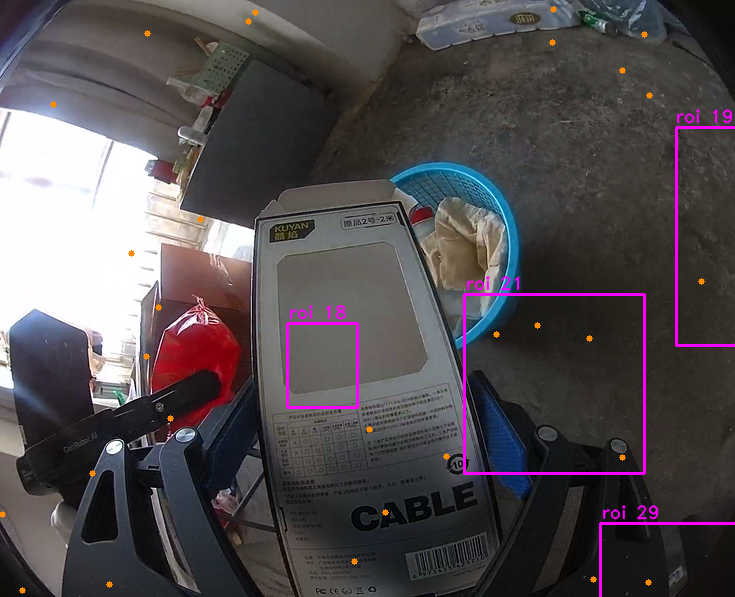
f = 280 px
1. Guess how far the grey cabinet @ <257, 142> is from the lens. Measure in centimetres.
~77cm
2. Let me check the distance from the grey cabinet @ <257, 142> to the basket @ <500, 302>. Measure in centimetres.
~88cm
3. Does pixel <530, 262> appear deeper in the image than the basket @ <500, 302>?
Yes
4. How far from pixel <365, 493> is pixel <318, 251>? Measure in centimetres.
~10cm
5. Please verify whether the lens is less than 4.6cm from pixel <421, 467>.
No
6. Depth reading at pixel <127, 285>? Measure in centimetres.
~168cm
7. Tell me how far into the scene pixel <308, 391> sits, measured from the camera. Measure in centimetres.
~9cm
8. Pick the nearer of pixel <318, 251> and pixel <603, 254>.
Pixel <318, 251>
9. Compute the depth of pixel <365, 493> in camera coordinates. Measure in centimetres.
~7cm
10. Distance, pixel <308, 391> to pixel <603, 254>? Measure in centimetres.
~49cm
